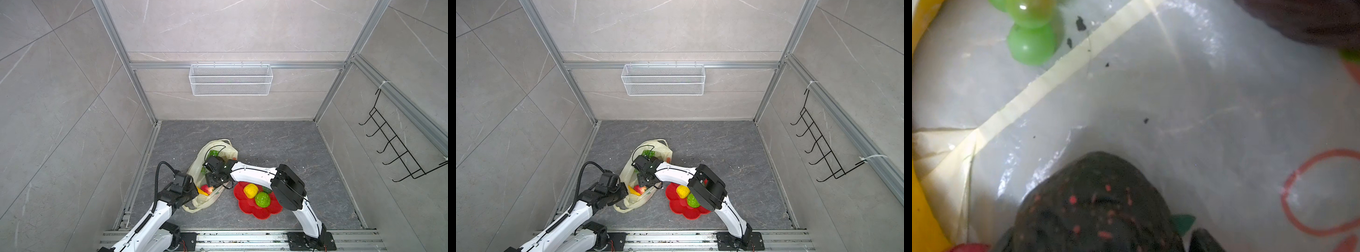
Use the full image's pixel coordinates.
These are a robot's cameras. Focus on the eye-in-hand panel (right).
[request] on the wrist cam picture how far up or down is the dark avocado at 1097,204 from where the fingers aim
[cm]
[reply] up 2.6 centimeters
